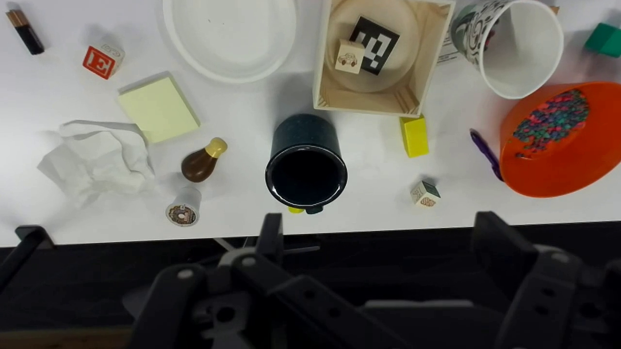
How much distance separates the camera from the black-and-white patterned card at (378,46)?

435mm.

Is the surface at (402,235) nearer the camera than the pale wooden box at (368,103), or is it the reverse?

The pale wooden box at (368,103).

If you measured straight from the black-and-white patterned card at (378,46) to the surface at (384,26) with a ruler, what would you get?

23mm.

